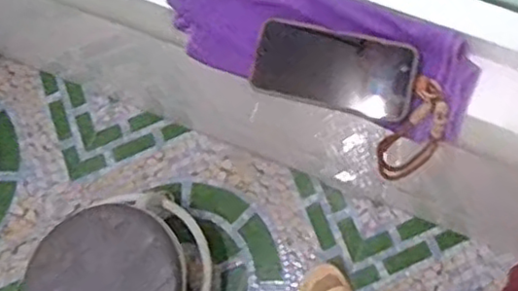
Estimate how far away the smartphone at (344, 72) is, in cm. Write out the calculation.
Edge pixels: (254, 55), (414, 90)
Actual size across the view ≈ 16.6 cm
Size in pixels = sqrt((414 - 254)^2 + (90 - 55)^2) = 164 px
Focal length ≈ 670 px
Distance from the camera = focal length * actual size / size in pixels = 670 * 16.6 / 164 = 67.8 cm
